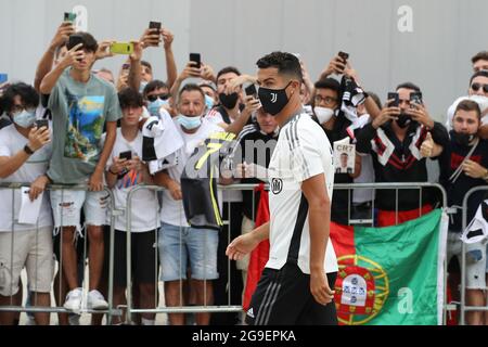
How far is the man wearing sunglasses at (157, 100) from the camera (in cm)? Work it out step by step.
Edges: (156, 79), (156, 116)
True size ≈ 33.6 cm
Size in the image = 116 - 79 = 37 px
Focal length ≈ 1050 px
Distance = focal length · true size / size in the image = 1050 · 33.6 / 37 = 953.5 cm
